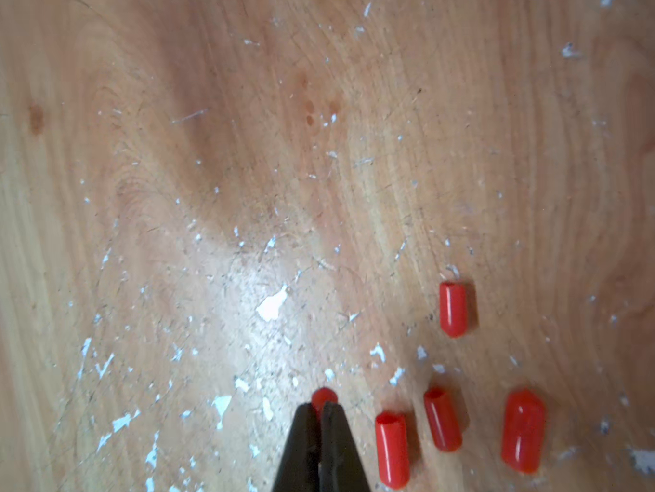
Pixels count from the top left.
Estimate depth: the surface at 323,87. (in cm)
~13.9 centimeters

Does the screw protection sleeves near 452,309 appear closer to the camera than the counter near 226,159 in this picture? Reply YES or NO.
YES

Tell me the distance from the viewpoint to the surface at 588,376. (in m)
~0.113 meters

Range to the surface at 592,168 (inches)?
~4.4 inches

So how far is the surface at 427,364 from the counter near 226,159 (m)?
~0.122 meters

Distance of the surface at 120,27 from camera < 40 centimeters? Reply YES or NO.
YES

